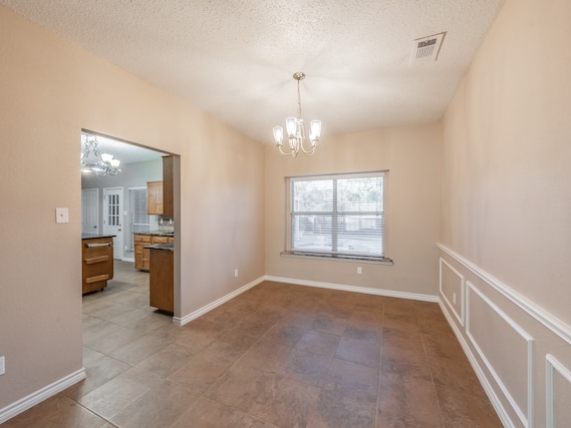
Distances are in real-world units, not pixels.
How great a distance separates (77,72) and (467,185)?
355 cm

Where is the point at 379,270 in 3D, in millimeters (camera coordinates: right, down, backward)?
(1560, 925, -3794)

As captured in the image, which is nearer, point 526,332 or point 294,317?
point 526,332

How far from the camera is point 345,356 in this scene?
2212 mm

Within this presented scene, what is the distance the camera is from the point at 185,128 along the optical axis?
2917 millimetres

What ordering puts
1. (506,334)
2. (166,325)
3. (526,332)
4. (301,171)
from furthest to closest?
(301,171) > (166,325) > (506,334) > (526,332)

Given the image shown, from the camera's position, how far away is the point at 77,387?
1.88 m

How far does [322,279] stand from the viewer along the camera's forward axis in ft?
13.8

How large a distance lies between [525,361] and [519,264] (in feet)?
1.74

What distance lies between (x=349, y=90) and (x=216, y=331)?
3109 mm

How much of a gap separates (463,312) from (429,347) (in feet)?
1.61

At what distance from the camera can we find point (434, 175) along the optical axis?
11.3ft

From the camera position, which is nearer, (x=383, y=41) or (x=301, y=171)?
(x=383, y=41)

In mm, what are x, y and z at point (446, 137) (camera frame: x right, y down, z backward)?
(2160, -1019, -3067)

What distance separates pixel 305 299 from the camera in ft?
11.9

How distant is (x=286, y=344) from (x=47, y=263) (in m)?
2.12

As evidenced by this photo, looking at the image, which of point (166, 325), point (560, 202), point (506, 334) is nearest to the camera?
point (560, 202)

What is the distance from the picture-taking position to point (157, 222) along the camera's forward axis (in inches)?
249

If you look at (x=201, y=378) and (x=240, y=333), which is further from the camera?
(x=240, y=333)

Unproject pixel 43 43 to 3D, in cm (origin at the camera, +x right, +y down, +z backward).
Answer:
(-175, -124, -177)

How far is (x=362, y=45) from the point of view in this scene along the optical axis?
187 cm

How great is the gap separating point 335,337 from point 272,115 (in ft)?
9.52

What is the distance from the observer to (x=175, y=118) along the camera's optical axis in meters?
2.78
